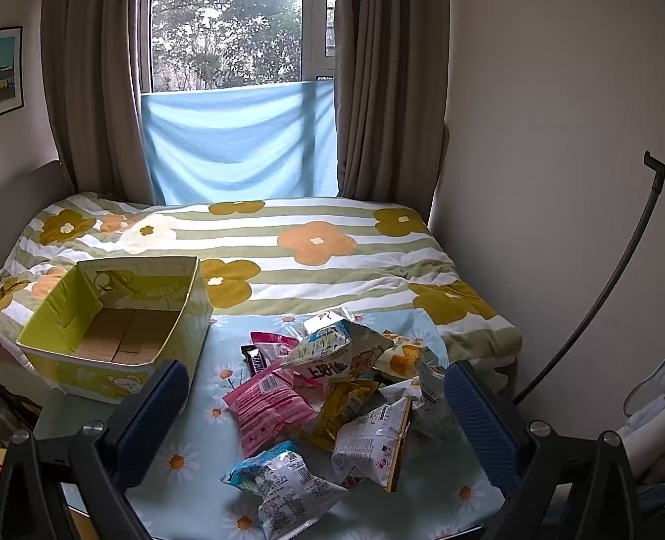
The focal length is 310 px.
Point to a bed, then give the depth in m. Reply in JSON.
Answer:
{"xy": [294, 256], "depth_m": 1.067}

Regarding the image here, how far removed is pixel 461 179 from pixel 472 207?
157mm

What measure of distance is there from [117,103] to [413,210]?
1602 mm

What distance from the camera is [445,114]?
1.260 metres

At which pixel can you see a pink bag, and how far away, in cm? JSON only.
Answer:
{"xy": [267, 405], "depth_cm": 34.5}

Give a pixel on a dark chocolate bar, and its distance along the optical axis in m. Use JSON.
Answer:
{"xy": [257, 360], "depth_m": 0.462}

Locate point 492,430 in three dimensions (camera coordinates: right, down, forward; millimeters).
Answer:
(49, 48, 73)

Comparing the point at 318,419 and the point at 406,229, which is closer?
the point at 318,419

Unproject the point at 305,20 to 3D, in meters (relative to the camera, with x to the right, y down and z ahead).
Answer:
(-0.111, -1.269, 1.150)

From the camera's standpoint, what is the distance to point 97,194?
128.7cm

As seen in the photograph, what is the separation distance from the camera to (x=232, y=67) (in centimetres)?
127.1

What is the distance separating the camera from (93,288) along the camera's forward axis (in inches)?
19.95

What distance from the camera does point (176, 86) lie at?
1.272m

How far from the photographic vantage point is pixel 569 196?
0.603m

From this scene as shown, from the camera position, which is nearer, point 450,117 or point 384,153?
point 450,117

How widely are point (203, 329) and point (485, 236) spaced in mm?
1008

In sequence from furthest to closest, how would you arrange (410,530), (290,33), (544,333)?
1. (290,33)
2. (544,333)
3. (410,530)

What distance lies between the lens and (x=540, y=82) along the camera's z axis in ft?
2.011

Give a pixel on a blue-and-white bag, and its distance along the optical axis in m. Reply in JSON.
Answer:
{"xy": [289, 489], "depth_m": 0.255}

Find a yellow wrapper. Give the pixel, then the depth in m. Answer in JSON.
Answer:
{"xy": [343, 407], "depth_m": 0.376}

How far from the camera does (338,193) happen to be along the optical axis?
5.119ft

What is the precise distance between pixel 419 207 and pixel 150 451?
159.6cm

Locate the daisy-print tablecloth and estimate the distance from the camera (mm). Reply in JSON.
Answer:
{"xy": [195, 454], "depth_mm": 331}
